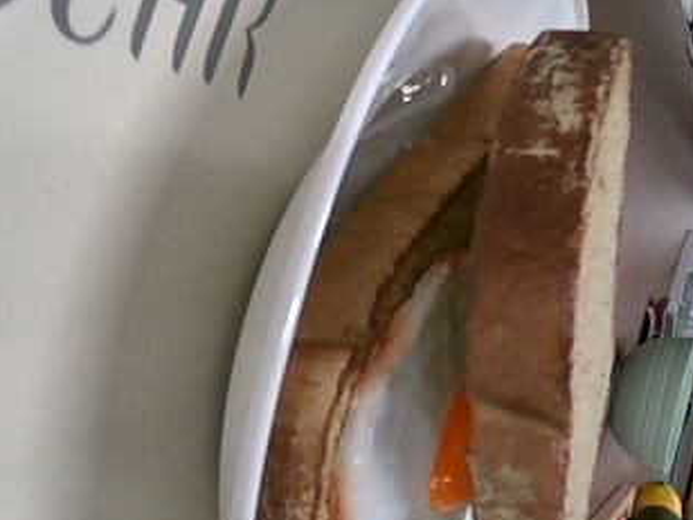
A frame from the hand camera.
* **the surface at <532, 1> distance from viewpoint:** 9.2 inches.
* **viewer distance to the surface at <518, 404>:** 6.6 inches.
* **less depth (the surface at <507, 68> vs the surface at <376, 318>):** The surface at <376, 318>.
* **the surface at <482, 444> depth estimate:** 6.9 inches.
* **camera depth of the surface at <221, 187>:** 6.7 inches.
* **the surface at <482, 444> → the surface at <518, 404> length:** 0.5 inches.
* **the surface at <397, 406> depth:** 6.9 inches.
